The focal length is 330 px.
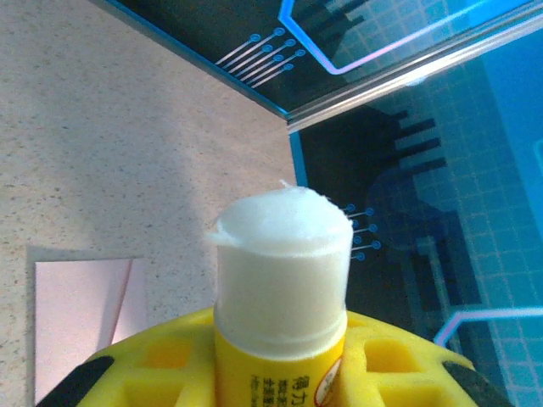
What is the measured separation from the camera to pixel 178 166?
18.38 inches

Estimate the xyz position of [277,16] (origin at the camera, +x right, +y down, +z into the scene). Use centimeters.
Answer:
(1.1, -30.7, 53.9)

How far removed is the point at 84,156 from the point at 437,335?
65.7 cm

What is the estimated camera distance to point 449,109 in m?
0.659

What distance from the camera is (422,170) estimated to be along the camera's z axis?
2.219 feet

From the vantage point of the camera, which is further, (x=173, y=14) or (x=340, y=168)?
(x=340, y=168)

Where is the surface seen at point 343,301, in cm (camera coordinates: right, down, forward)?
(1.4, 1.9, 6.3)

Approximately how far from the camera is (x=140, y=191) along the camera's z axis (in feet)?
1.322

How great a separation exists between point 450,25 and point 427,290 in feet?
1.654

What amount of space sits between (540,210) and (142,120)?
0.653 metres

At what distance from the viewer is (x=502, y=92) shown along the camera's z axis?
1.997 feet

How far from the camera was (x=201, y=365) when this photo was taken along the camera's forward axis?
0.208 ft

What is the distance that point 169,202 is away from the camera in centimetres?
43.6

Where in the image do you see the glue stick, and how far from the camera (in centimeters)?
(282, 255), 5.4 centimeters

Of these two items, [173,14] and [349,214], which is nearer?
[173,14]

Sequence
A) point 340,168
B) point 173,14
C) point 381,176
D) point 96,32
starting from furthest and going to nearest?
point 340,168 → point 381,176 → point 173,14 → point 96,32

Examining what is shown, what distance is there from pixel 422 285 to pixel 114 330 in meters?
0.556

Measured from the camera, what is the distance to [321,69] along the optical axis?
27.13 inches
